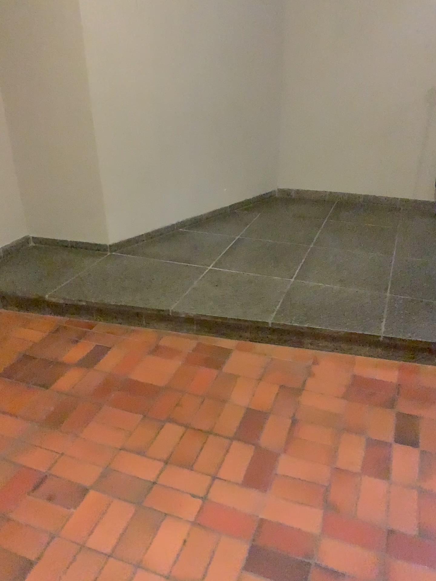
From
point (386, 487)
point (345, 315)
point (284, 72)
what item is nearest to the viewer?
point (386, 487)

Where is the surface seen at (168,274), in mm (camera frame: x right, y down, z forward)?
(-308, -60, 3037)

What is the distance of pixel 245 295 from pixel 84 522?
1.50m

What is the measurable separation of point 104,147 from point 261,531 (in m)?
2.42

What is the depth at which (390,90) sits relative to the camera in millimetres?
3844

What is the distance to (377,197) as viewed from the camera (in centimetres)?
428

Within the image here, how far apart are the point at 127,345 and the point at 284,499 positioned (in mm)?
1223

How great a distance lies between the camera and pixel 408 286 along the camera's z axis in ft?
9.39

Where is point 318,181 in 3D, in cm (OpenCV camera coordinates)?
(92, -93, 439)

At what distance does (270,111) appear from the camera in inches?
162

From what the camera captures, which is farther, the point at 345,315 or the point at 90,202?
the point at 90,202

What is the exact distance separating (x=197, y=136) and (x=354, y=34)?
58.9 inches

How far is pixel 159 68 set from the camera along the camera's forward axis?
3.18 metres

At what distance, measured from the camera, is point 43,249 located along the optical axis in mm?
3365

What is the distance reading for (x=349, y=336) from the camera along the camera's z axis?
2469 mm

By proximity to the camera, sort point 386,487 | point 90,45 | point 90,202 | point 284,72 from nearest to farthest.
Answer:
point 386,487 → point 90,45 → point 90,202 → point 284,72

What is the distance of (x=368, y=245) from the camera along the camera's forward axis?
3.45 metres

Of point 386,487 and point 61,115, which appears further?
point 61,115

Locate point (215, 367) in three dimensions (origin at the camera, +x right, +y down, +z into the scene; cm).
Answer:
(-1, 42, 242)

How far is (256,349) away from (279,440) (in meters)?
0.64

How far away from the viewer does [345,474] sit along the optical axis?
181 centimetres

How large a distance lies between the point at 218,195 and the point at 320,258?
1166mm

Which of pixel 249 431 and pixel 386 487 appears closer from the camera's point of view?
pixel 386 487
